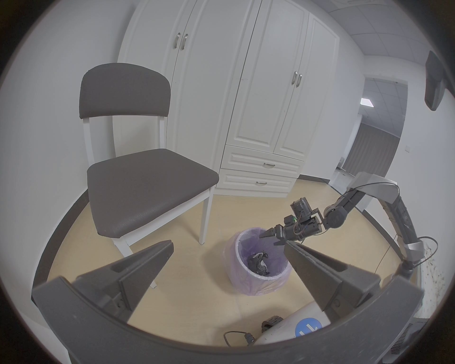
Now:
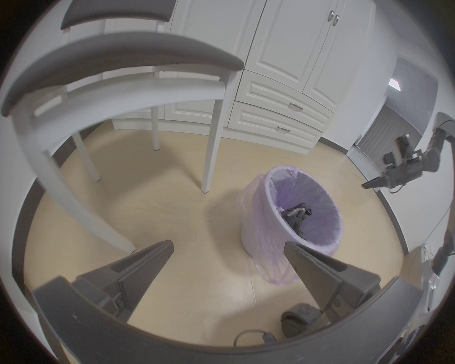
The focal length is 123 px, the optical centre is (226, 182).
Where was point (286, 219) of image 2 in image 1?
[251, 261]
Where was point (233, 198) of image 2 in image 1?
[222, 247]
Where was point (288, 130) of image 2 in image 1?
[265, 183]
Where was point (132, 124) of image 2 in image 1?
hidden
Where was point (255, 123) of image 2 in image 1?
[238, 182]
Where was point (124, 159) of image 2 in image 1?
hidden
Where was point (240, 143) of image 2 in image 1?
[227, 198]
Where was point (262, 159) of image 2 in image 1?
[245, 210]
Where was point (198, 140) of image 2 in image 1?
hidden
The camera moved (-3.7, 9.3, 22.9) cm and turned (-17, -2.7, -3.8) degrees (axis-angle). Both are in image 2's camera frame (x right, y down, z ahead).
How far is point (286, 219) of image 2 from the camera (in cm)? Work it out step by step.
In image 1: (251, 261)
Lens distortion: too large to triangulate
Depth by eye ~ 25.2 cm
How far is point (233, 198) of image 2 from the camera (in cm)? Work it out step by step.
In image 1: (222, 247)
Lens distortion: small
Corrected for the turn = (222, 247) rotated by (17, 2.7, 3.8) degrees = (225, 205)
Disparity in x = 225 - 233 = -8 px, too small to triangulate
Depth by eye ~ 50.2 cm
